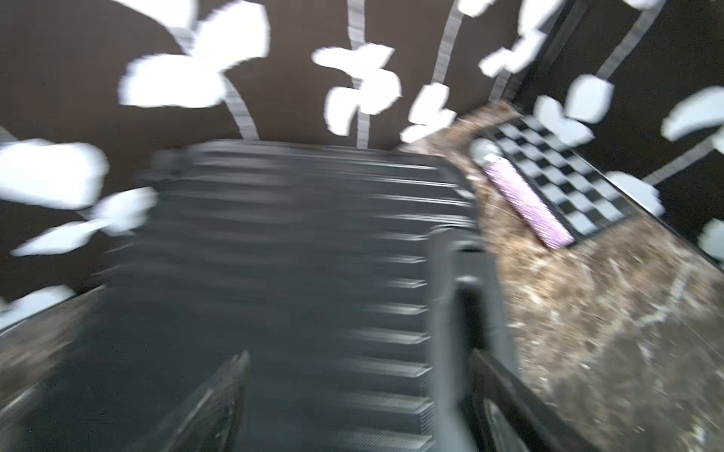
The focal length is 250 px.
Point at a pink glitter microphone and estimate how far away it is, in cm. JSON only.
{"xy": [516, 190], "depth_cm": 48.3}
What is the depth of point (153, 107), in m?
0.304
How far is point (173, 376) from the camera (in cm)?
18.3
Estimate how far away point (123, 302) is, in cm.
21.0
